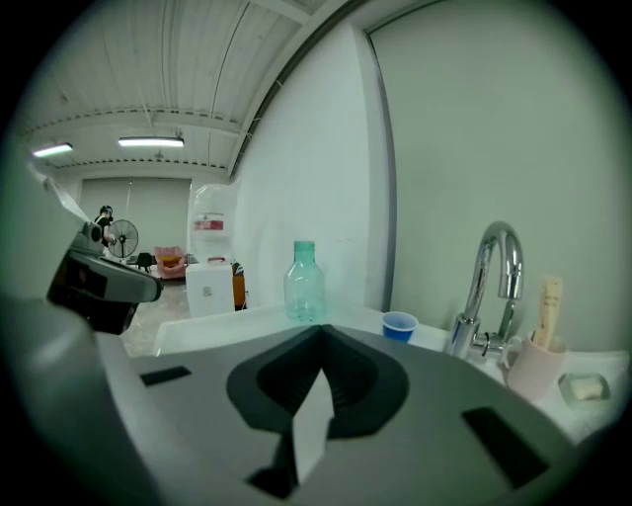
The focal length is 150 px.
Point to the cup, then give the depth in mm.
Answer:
(399,325), 254 mm

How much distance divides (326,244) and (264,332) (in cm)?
35.3

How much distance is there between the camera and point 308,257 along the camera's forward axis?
0.430 metres

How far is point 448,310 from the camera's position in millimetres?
319

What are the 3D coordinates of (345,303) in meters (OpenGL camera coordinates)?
(0.076, -0.166, -0.434)

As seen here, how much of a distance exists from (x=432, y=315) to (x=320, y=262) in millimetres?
418

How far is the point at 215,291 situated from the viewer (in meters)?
0.772

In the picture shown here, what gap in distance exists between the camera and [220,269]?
789 millimetres

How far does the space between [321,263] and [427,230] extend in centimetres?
37.5

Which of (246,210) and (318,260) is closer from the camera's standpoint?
(318,260)

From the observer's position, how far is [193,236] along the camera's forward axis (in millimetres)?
759

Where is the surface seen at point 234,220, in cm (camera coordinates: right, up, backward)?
(-59.2, 19.8, -93.4)

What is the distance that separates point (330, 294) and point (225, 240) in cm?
76.2

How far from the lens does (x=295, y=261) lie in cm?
43.5

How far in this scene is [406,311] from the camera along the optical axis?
41.0 centimetres

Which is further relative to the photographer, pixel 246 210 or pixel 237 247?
pixel 237 247

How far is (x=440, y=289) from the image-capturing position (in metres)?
0.341

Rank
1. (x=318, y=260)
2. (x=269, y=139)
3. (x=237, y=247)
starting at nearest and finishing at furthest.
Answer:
(x=318, y=260), (x=269, y=139), (x=237, y=247)
